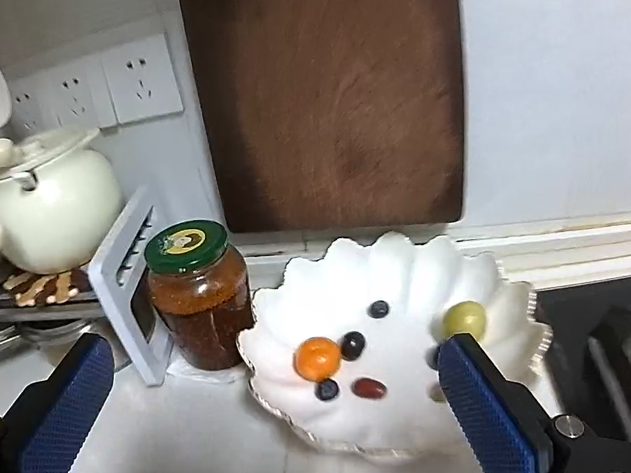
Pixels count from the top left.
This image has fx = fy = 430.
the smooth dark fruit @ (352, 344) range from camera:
408 millimeters
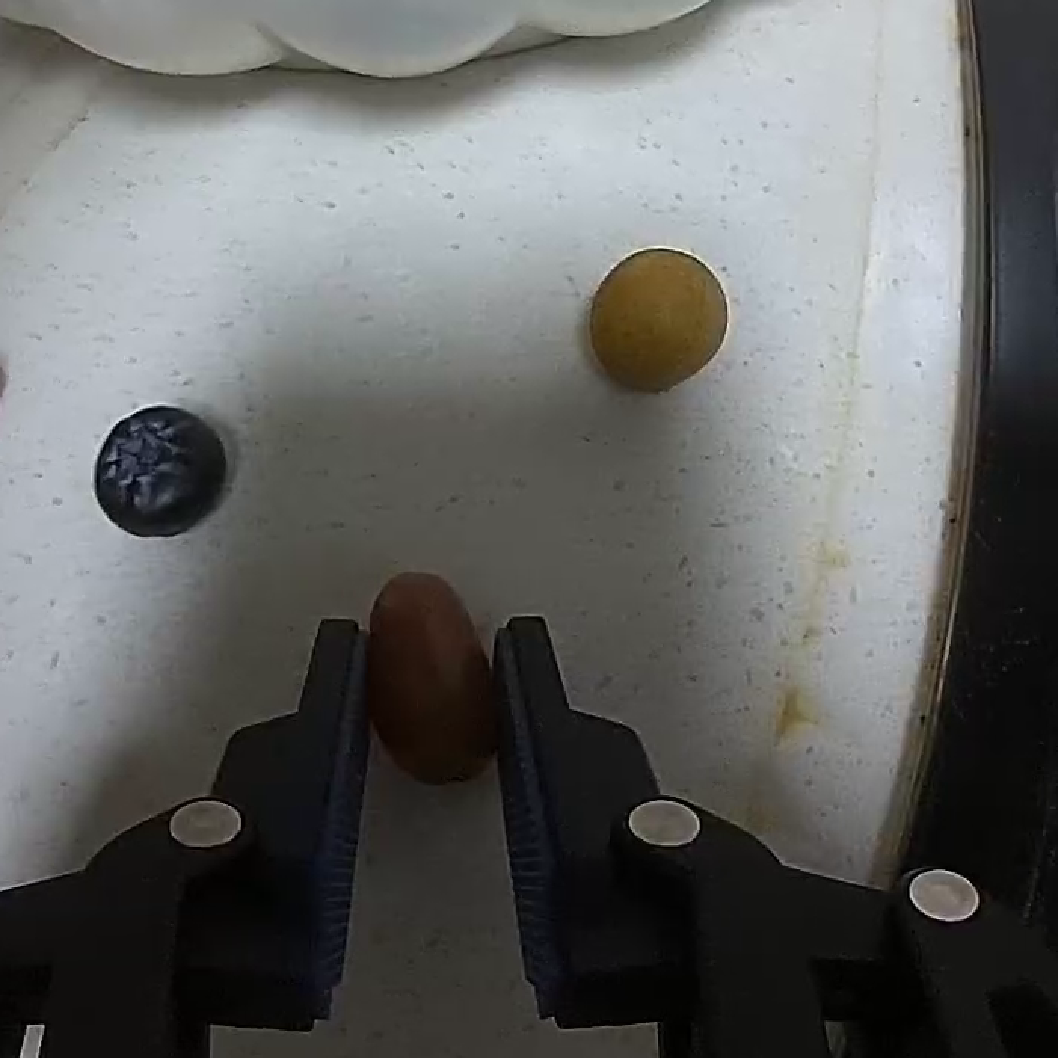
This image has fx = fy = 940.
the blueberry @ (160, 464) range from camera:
142 millimeters
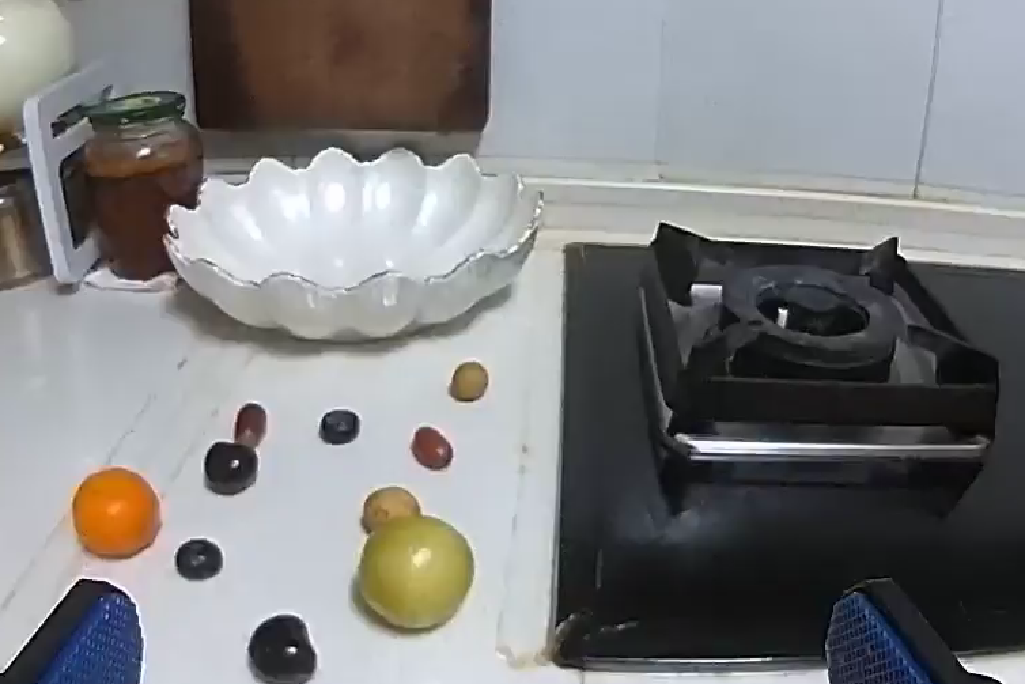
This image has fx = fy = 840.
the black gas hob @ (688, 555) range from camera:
377 millimeters
